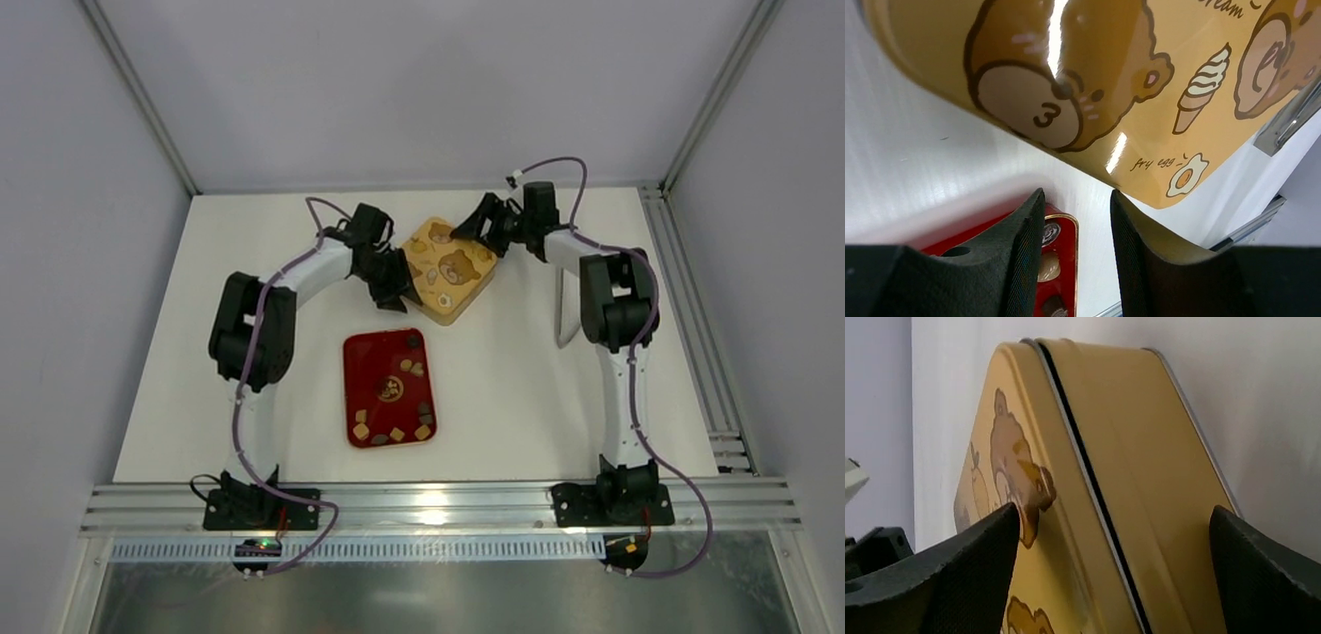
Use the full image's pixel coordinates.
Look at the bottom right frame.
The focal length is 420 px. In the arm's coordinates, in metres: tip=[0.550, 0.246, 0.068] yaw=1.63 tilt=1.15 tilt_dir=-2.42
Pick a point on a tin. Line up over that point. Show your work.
Tin: pixel (1130, 530)
Spot straight below the gripper: (1113, 516)
Error right in the image ≈ 0.017 m
Error up in the image ≈ -0.001 m
Image right, in the arm's axes = (cos(yaw), sin(yaw)) = (cos(1.63), sin(1.63)) = (-0.059, 0.998)
Image up, in the arm's axes = (-sin(yaw), cos(yaw)) = (-0.998, -0.059)
Move = error right * image right + error up * image up = 0.017 * (-0.059, 0.998) + (-0.001) * (-0.998, -0.059) = (0.000, 0.017) m
New position = tip + move = (0.550, 0.246) + (0.000, 0.017) = (0.550, 0.263) m
Distance to move = sqrt(0.000^2 + 0.017^2) = 0.017 m
Already lined up (within 0.02 m)? 0.017 < 0.02, so yes
